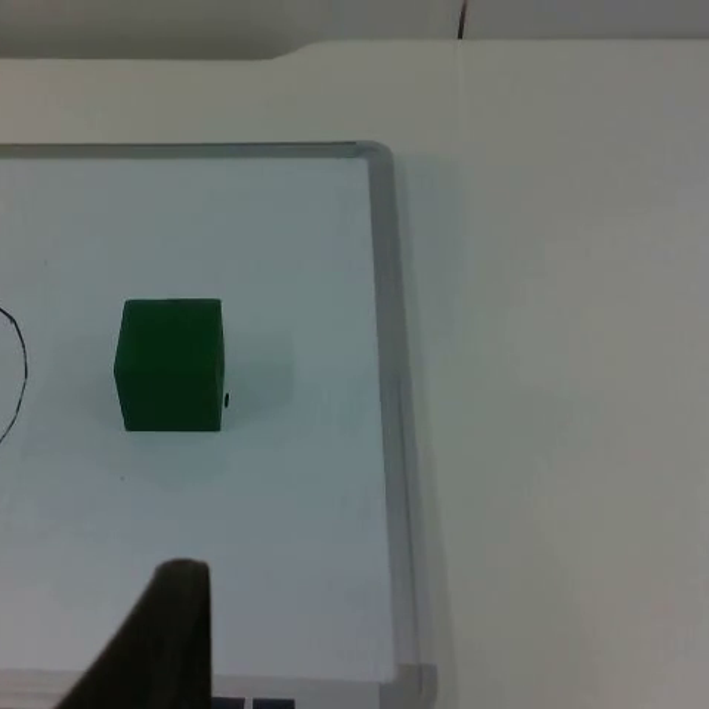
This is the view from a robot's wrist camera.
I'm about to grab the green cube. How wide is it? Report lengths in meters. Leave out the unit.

0.052

